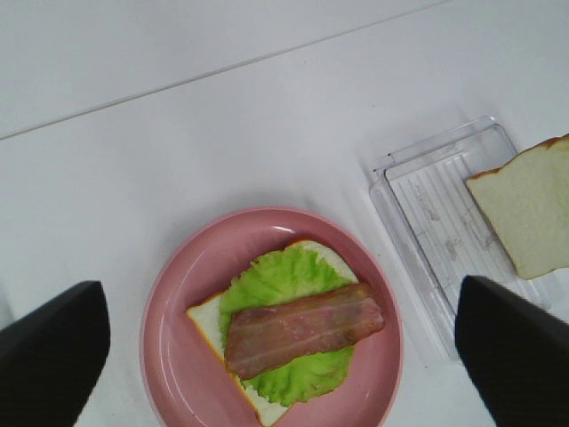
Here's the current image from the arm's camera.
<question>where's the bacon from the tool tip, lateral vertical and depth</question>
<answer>0.006 m to the left, then 0.153 m down, then 0.180 m forward.</answer>
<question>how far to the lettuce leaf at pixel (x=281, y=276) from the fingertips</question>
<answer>Roughly 0.243 m.</answer>
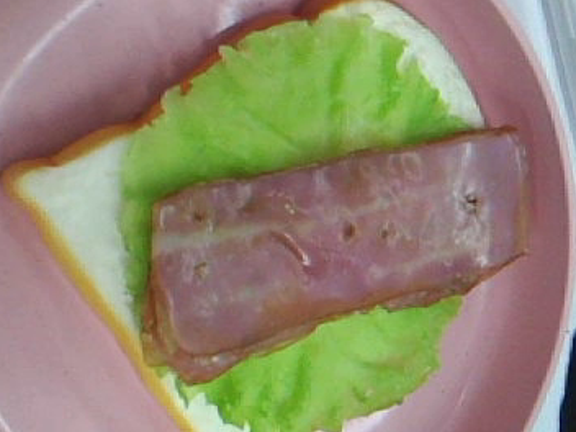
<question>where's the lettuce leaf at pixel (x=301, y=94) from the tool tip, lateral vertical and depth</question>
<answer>0.018 m to the right, then 0.014 m up, then 0.112 m forward.</answer>
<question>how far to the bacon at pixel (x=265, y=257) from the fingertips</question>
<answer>Roughly 0.095 m.</answer>
